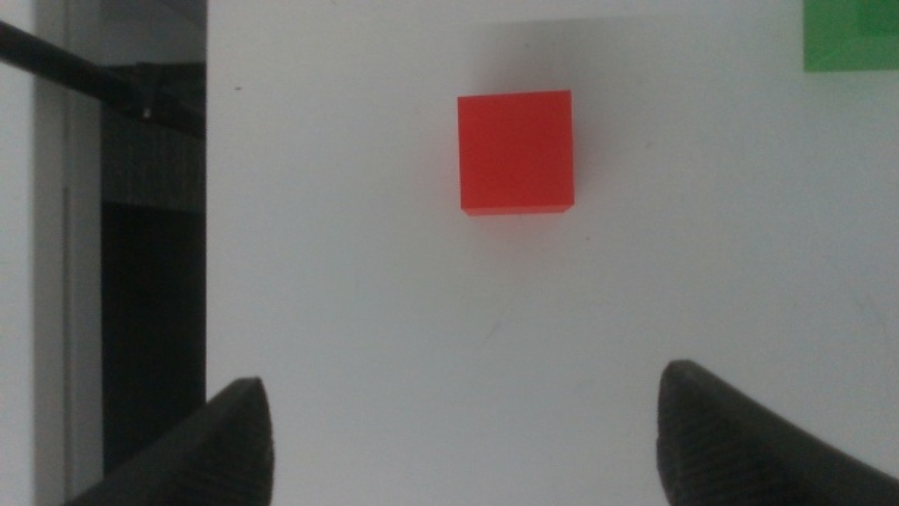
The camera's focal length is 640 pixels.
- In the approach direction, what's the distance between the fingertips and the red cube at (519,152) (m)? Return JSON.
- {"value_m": 0.168}
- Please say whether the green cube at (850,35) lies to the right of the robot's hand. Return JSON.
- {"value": true}
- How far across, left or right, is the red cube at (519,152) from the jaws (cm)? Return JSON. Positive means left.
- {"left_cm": -2.6}
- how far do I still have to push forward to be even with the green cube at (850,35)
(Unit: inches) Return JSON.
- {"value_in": 7.3}
